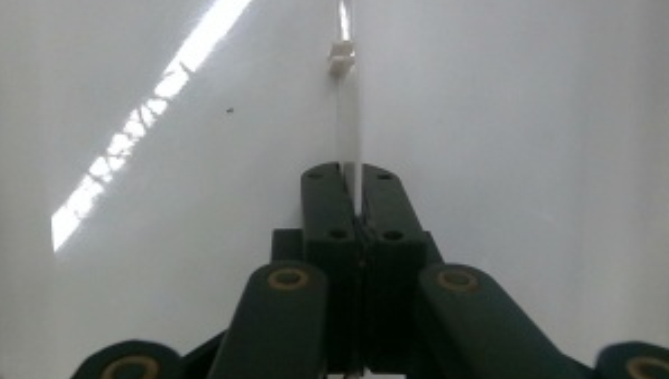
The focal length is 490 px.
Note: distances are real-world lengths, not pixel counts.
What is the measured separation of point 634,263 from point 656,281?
0.011 m

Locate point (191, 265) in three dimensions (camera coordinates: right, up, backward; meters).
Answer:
(-0.046, -0.025, -0.154)

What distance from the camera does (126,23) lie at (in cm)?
14.5

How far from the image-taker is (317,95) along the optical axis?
0.152 meters

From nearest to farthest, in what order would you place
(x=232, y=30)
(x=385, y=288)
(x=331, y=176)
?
(x=385, y=288) < (x=331, y=176) < (x=232, y=30)

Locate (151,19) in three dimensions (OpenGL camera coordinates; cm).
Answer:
(-5.5, 5.1, -14.5)

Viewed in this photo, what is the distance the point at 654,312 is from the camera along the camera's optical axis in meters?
0.169

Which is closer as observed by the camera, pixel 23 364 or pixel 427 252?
pixel 427 252

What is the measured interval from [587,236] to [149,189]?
14.3 centimetres

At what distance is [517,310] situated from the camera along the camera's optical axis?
7.2 cm

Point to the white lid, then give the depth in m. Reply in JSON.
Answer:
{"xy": [535, 113], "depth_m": 0.158}

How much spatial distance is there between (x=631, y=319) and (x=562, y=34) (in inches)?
3.90

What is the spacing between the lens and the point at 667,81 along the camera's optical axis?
16.1 centimetres

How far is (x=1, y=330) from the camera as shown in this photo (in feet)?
0.488

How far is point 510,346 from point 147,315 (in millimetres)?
124

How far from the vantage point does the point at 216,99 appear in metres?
0.149

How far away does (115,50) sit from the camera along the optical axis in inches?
5.72

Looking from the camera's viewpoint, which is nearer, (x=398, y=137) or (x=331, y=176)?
(x=331, y=176)
